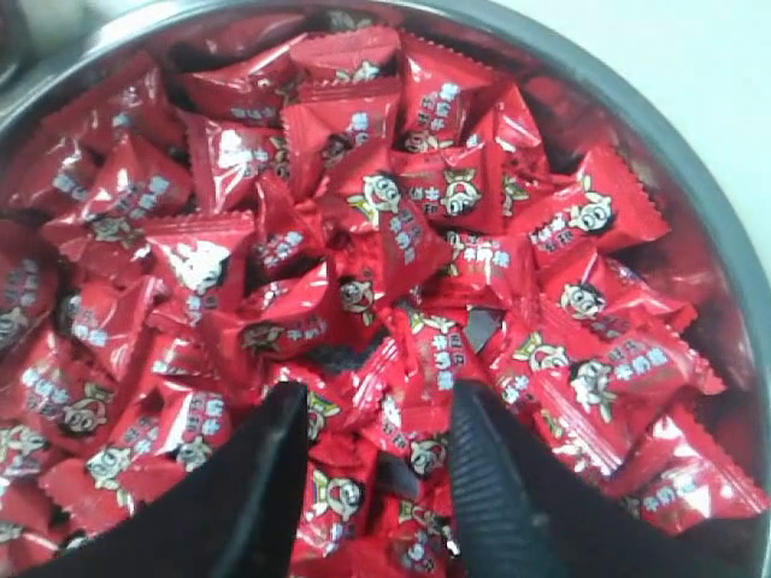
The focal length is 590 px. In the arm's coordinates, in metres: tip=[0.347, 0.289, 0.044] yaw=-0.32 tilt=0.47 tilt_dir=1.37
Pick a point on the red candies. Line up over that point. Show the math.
Red candies: at (399, 230)
Going straight down, the gripper lands at: (387, 397)
Offset right in the picture ≈ 0.003 m
Offset up in the picture ≈ 0.045 m
Picture right, in the arm's axes = (cos(yaw), sin(yaw)) = (cos(-0.32), sin(-0.32)) = (0.949, -0.315)
Picture up, in the arm's axes = (-sin(yaw), cos(yaw)) = (0.315, 0.949)
Move = offset right * picture right + offset up * picture up = 0.003 * (0.949, -0.315) + 0.045 * (0.315, 0.949) = (0.017, 0.042) m
Target = tip + move = (0.347, 0.289) + (0.017, 0.042) = (0.364, 0.331) m
Distance to move = sqrt(0.017^2 + 0.042^2) = 0.045 m
Lined up already (within 0.02 m)? 0.045 >= 0.02, so no
